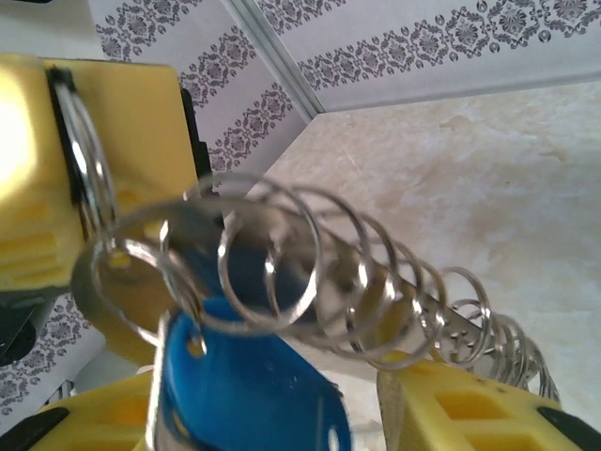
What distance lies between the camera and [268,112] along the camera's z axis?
0.796 metres

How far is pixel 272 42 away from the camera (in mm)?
748

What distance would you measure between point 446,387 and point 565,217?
1.036 ft

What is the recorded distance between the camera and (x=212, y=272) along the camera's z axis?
0.210ft

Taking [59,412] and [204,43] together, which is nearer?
[59,412]

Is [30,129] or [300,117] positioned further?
[300,117]

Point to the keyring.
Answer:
(366,282)

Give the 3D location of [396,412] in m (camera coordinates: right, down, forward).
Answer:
(0.020, 0.039, 0.078)

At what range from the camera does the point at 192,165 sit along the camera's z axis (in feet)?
0.256

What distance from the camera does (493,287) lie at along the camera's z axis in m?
0.310

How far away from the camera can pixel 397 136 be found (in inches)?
21.82

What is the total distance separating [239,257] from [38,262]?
1.63 inches

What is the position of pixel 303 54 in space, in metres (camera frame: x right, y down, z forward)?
(0.006, -0.349, 0.737)

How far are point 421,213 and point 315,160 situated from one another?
286 mm

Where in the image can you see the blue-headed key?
(249, 385)

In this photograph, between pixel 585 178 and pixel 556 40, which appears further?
pixel 556 40

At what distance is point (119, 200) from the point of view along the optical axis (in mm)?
59

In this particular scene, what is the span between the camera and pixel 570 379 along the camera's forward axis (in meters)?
0.238

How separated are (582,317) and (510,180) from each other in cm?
16.3
